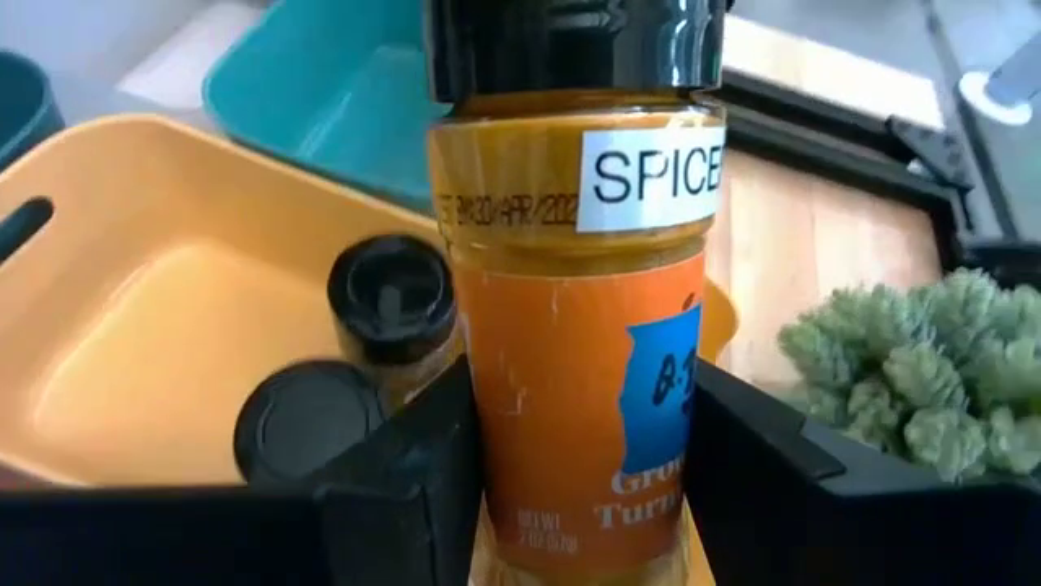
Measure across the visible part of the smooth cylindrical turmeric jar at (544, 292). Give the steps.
Actual size ≈ 3.6 cm
Edge pixels: (456, 292), (701, 292)
Size in the image = 701 - 456 = 245 px
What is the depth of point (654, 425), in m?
0.08
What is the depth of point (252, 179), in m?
0.25
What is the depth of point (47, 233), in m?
0.23
